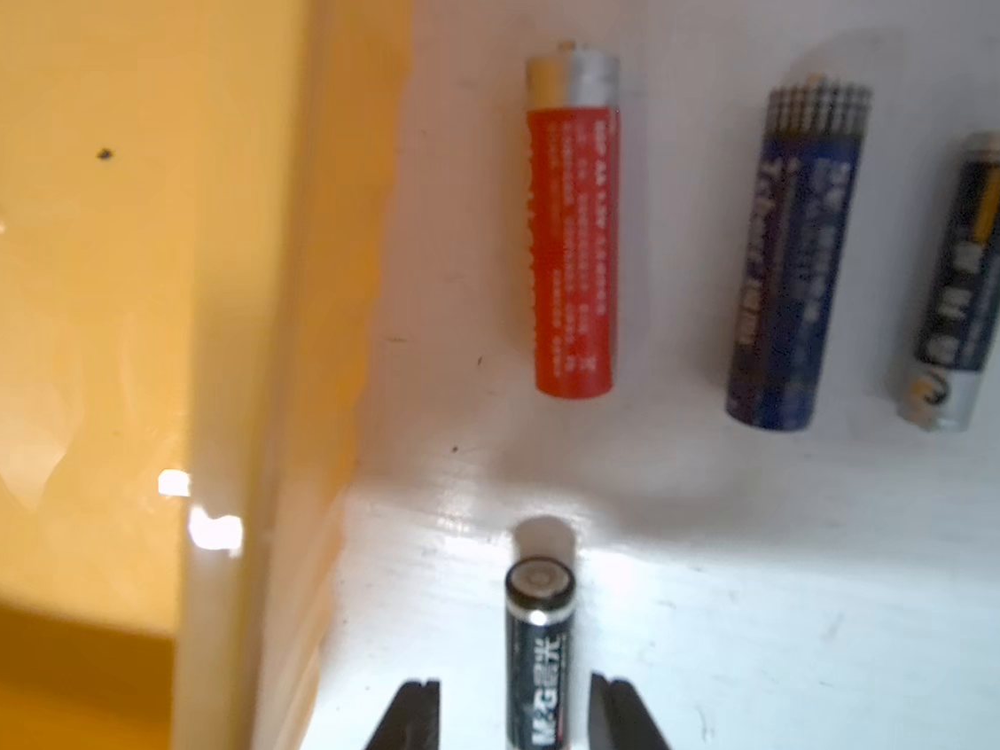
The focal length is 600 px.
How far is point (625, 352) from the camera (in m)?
0.103
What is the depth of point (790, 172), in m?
0.083
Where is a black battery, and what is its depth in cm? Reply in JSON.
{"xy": [538, 691], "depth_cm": 11.1}
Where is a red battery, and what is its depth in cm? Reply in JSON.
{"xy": [571, 250], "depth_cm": 8.8}
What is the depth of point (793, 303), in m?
0.087
